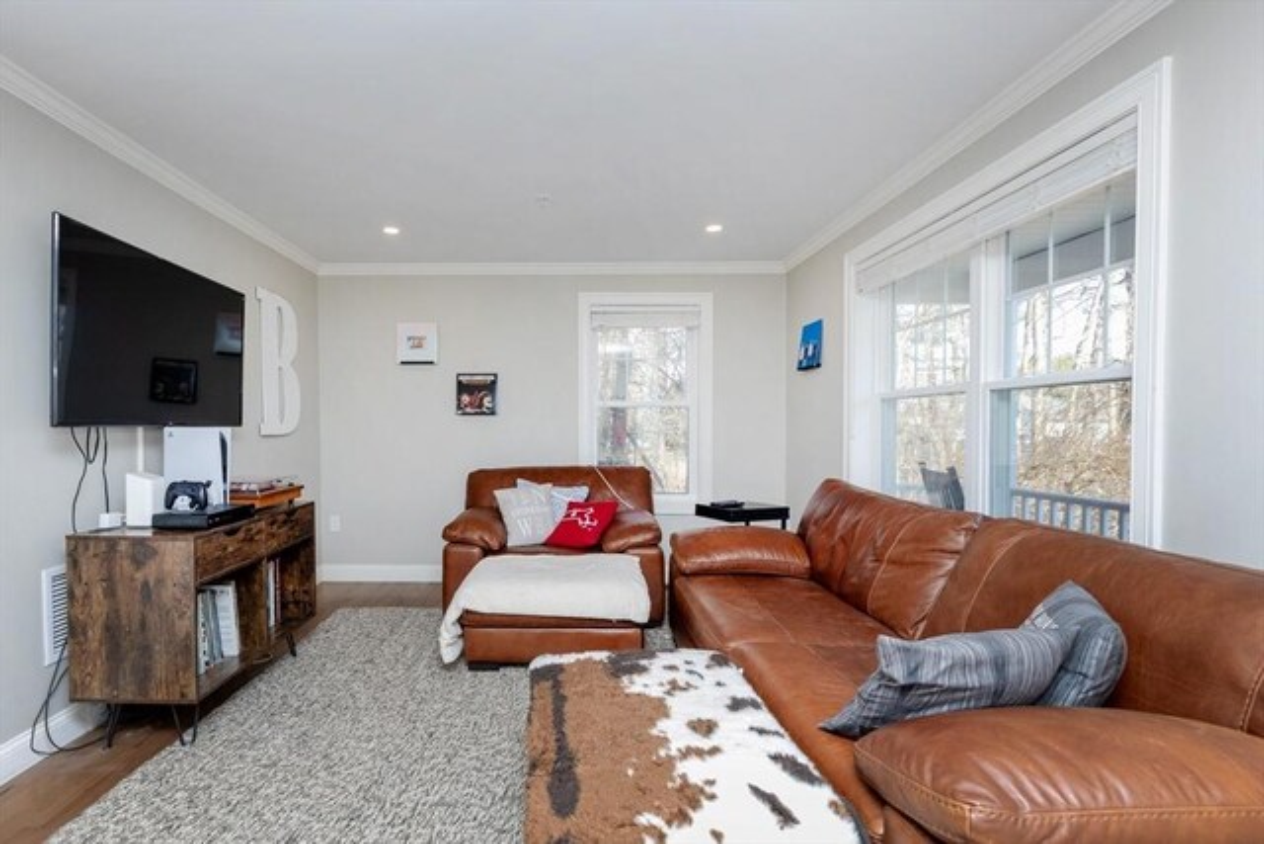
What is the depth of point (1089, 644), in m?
1.105
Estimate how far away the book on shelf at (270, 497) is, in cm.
269.9
